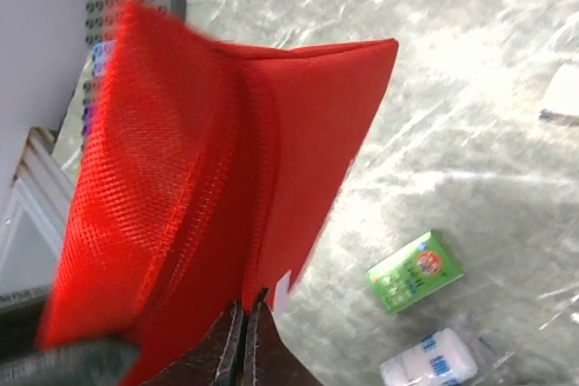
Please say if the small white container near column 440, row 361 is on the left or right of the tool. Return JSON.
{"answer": "right"}

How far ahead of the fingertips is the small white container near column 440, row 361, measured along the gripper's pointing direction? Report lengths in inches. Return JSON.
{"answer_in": 2.0}

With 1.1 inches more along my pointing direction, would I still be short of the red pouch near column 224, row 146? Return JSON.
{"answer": false}

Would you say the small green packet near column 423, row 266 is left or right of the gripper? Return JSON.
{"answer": "right"}

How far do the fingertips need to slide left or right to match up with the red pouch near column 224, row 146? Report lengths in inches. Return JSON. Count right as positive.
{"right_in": -0.2}

